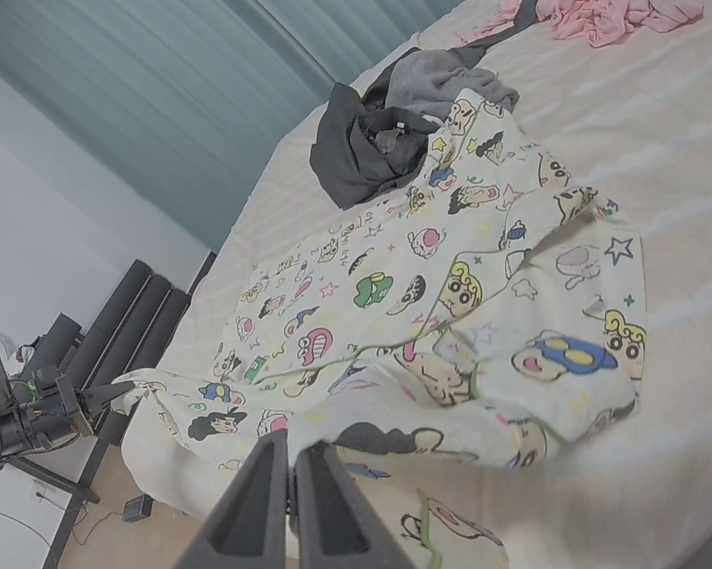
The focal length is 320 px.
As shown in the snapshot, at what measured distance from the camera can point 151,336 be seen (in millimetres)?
1882

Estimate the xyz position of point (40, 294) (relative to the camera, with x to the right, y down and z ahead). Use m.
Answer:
(-2.024, 0.101, 1.465)

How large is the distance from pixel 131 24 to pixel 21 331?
2.023m

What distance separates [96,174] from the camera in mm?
1792

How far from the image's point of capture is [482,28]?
0.617 m

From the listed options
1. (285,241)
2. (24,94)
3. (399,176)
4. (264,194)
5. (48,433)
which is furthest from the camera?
(24,94)

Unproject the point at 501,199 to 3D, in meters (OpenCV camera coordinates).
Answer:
(0.162, -0.090, 0.343)

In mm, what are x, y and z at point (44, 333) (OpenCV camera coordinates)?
(-1970, 359, 1455)

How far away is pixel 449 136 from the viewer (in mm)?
424

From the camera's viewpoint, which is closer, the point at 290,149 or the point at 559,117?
the point at 559,117

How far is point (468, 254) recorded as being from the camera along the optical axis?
0.300m

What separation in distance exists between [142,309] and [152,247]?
0.532 m

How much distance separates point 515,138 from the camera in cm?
33.0

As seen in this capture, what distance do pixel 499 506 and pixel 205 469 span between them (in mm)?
353

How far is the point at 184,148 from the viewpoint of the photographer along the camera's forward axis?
178.9 cm

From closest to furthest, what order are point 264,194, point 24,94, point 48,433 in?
point 48,433 → point 264,194 → point 24,94

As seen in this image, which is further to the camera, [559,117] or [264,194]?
[264,194]

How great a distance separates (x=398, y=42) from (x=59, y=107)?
7.522 ft

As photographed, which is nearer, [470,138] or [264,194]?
[470,138]

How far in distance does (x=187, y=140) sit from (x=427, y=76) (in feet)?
6.060

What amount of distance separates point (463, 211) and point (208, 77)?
1.772m

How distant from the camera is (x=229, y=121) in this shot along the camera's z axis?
1660 mm

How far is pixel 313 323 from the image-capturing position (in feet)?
1.301
